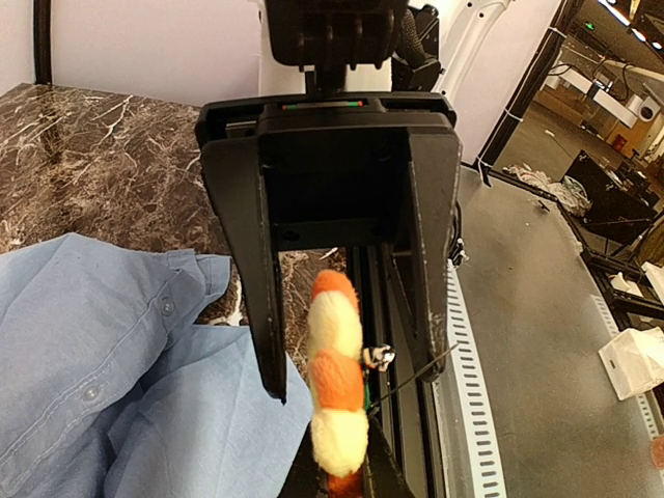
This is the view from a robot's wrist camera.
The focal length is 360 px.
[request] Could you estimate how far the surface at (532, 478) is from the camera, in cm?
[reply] The depth is 26.7 cm.
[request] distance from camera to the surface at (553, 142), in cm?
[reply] I'd estimate 385.5 cm.
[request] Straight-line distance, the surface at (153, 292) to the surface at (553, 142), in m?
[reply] Estimated: 4.966 m.
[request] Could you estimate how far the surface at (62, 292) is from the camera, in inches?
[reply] 6.8 in, roughly.
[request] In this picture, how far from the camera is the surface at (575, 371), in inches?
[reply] About 15.3 in from the camera.
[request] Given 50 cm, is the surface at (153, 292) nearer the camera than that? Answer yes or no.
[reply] yes
